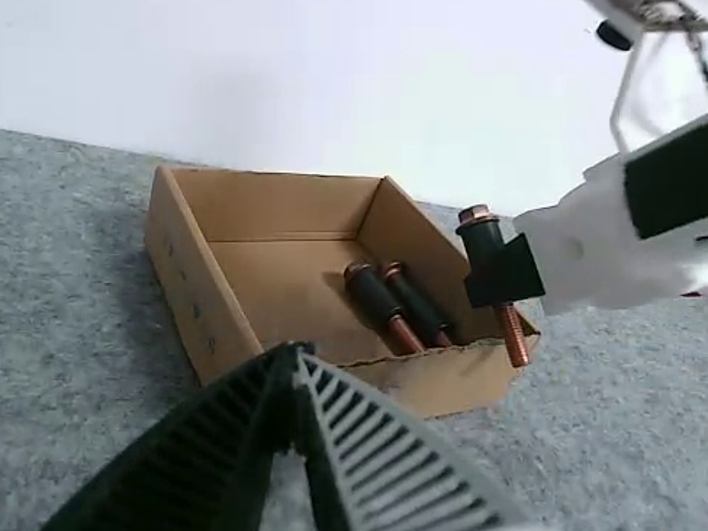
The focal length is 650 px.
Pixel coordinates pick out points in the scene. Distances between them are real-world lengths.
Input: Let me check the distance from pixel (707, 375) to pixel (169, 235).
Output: 353 millimeters
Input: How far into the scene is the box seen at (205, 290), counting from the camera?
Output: 279 millimeters
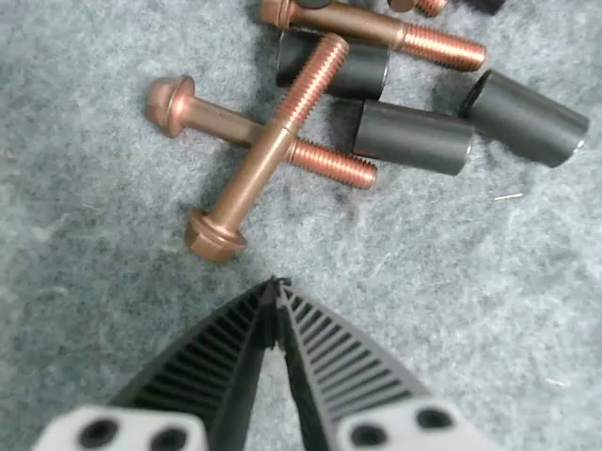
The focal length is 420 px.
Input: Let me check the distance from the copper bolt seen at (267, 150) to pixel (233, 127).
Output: 13 millimeters
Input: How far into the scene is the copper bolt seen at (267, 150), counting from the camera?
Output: 128 millimeters
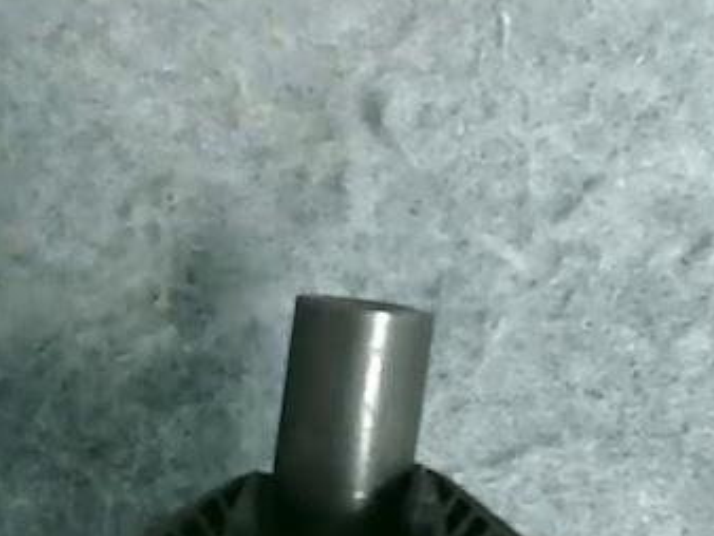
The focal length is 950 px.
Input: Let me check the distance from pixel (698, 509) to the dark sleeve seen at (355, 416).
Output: 87 millimeters
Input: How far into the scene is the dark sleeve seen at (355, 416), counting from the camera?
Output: 121 millimeters
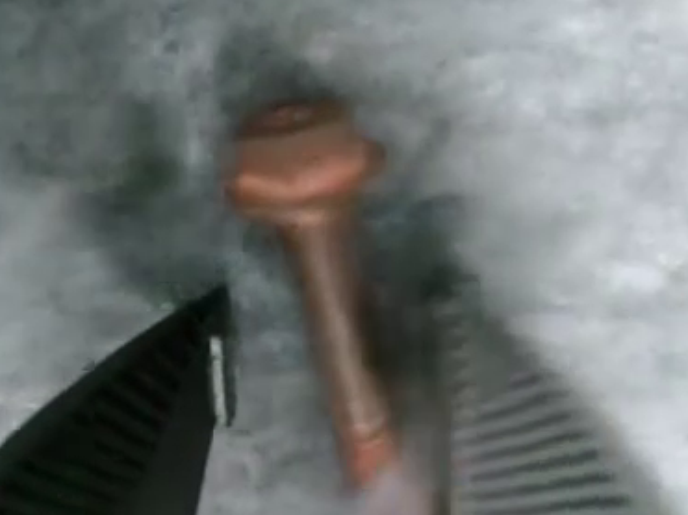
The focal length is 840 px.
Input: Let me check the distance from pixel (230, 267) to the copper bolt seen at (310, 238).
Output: 14 millimeters
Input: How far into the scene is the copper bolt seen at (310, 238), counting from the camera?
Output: 110 millimeters
